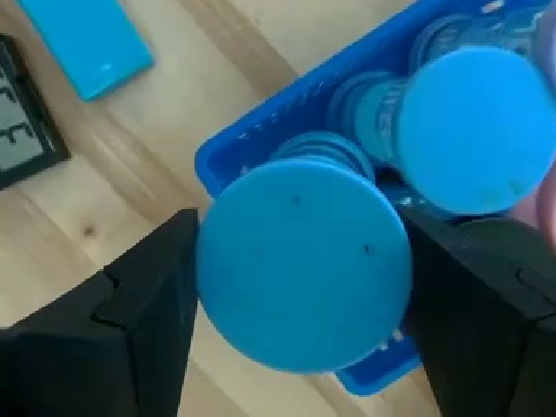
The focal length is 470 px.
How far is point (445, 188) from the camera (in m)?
0.125
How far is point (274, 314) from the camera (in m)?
0.095
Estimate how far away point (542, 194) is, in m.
0.128
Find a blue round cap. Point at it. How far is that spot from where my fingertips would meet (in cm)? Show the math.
Where the fingertips would meet: at (306, 232), depth ≈ 10.9 cm
Blue round cap: at (303, 264), depth ≈ 9.4 cm
Forward = object depth - fingertip depth = 9.4 - 10.9 = -1.5 cm
Right of the fingertips ≈ -0.2 cm
Down from the fingertips ≈ 0.4 cm
Straight-line distance = sqrt(forward^2 + right^2 + down^2) = sqrt((-1.5)^2 + (-0.2)^2 + 0.4^2) = 1.6 cm
